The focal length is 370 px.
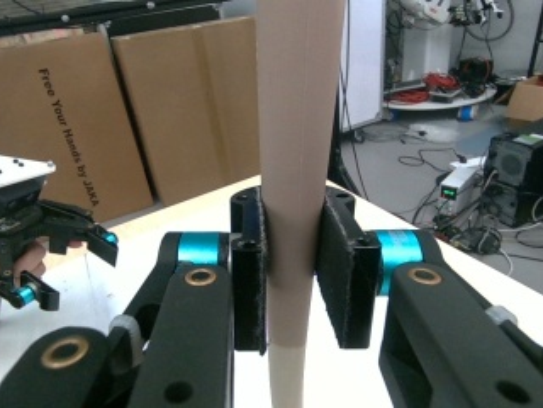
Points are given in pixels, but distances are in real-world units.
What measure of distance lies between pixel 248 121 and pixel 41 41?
1.08 metres

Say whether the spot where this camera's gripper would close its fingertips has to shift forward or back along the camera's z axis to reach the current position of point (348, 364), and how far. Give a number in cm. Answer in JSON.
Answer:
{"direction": "forward", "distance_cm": 25.5}

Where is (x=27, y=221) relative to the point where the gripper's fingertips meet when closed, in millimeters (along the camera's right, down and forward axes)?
(-248, 12, 244)

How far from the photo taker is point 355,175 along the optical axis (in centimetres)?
221.9

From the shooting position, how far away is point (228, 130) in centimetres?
209.3

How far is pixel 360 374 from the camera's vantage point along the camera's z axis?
357 mm

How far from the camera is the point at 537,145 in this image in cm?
142.2

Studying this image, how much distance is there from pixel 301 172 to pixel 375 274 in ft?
0.09

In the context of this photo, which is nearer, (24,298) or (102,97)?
(24,298)

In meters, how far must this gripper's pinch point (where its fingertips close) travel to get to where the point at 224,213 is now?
0.56

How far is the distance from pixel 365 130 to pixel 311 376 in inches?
104.72

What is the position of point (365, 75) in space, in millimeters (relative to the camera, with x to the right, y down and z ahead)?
(631, -863, 2513)

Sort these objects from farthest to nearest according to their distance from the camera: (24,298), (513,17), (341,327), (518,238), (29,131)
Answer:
1. (513,17)
2. (29,131)
3. (518,238)
4. (24,298)
5. (341,327)

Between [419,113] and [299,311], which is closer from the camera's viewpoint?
[299,311]

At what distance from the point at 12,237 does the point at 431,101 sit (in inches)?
116.25

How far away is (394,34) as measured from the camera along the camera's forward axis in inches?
116.42

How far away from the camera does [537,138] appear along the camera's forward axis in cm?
147.3

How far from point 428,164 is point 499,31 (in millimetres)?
1619

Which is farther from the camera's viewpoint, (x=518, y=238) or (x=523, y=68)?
(x=523, y=68)

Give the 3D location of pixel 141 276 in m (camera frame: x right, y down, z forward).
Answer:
(-0.190, 0.106, 0.530)

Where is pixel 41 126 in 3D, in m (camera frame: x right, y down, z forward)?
(-1.101, -0.370, 1.698)

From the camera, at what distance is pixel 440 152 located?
2.34m

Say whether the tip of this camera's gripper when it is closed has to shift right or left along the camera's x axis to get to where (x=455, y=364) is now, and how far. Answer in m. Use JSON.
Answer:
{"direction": "right", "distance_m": 0.022}

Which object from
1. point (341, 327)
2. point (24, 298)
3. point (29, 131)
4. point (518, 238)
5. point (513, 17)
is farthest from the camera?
point (513, 17)

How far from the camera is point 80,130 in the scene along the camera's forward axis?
1.79 metres

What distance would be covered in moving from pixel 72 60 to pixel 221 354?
1.99 metres

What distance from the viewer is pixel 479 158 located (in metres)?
2.08
